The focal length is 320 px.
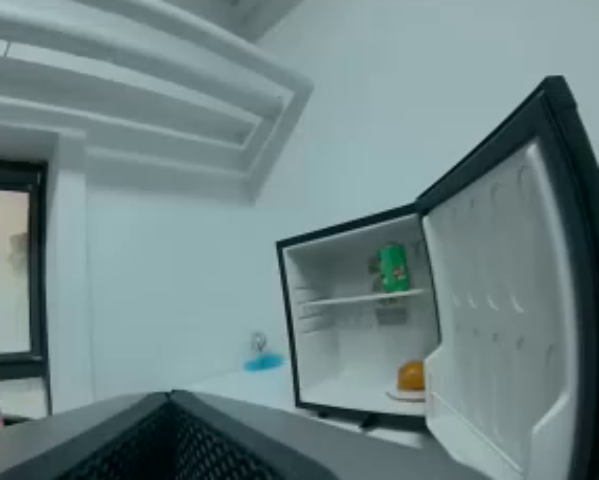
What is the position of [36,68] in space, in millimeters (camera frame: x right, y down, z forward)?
(-888, -657, 784)

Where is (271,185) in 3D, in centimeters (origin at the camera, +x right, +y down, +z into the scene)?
(-13.3, -27.2, 159.3)

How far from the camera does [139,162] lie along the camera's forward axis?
1.198 meters

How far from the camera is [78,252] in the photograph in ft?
2.941

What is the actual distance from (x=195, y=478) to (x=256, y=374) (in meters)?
1.323

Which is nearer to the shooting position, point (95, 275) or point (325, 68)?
point (95, 275)

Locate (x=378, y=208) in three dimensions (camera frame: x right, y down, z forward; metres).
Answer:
(0.297, -0.116, 1.254)

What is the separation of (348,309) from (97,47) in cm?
120.2

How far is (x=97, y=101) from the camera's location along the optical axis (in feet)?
3.520

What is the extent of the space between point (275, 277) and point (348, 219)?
0.458m

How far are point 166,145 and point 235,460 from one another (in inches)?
58.24

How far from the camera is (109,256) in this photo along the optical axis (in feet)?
3.306

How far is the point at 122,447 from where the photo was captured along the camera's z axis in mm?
67

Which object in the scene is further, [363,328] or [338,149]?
[338,149]

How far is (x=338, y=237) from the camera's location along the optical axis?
0.816 m

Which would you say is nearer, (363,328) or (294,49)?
(363,328)

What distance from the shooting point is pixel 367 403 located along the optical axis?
759 millimetres

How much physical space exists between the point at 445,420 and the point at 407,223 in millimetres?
409

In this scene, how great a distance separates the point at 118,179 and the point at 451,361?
1208 mm

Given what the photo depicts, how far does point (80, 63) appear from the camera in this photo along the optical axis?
3.014 feet

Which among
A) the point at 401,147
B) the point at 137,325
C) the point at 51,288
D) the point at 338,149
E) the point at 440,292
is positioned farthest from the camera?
the point at 338,149

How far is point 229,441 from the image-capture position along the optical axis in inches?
2.91

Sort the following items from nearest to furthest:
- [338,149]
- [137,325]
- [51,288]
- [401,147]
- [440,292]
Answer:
[440,292]
[51,288]
[137,325]
[401,147]
[338,149]
